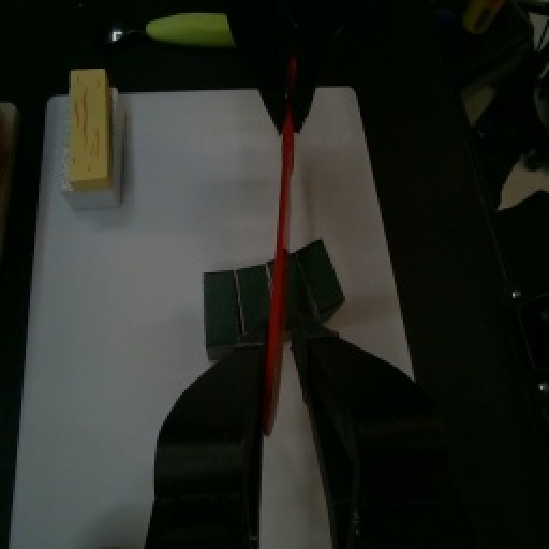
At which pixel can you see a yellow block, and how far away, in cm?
[91,104], 26.8 cm

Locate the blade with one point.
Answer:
(279,236)

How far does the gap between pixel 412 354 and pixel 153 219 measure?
23.0 cm

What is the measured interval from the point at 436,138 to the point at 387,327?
0.536 feet

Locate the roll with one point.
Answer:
[318,290]

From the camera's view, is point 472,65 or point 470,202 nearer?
point 470,202

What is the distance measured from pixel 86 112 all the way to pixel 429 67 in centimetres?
33.8

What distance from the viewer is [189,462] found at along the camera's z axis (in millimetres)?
69

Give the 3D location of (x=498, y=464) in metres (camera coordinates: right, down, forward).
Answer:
(0.175, 0.111, 0.261)

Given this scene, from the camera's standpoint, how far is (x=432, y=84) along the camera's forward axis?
35.2 cm

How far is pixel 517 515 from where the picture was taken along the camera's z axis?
0.832ft

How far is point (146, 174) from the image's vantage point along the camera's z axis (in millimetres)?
289

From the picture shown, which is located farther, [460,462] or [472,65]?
[472,65]

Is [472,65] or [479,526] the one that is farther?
[472,65]

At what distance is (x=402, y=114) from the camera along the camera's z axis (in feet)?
1.110

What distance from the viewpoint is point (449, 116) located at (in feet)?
1.129

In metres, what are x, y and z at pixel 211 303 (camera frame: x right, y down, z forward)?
(-0.042, 0.013, 0.223)

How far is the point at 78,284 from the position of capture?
10.19 inches

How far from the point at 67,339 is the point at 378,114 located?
12.36 inches

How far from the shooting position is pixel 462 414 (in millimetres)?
268
